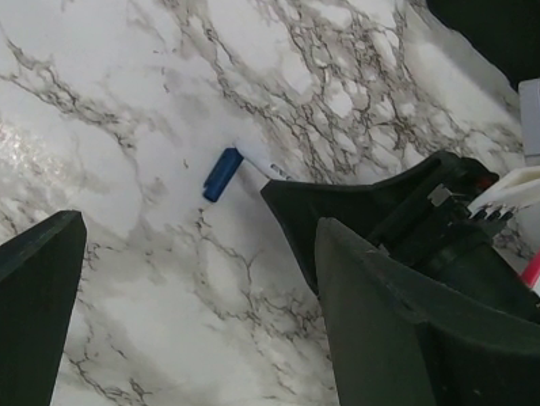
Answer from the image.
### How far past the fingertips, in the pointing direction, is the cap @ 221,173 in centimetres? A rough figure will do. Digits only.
15

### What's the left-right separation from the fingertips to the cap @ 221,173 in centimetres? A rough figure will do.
1 right

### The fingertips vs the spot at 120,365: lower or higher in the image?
higher

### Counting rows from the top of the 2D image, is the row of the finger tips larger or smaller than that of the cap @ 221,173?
larger

